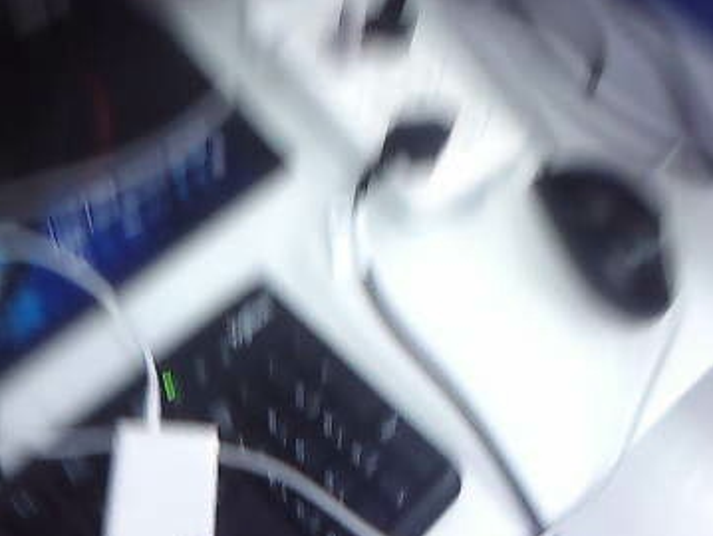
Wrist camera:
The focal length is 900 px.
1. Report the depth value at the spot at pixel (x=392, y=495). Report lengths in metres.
0.434 metres
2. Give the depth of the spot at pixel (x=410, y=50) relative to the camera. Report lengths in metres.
0.579 metres
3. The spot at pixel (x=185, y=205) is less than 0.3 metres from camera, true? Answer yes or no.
no
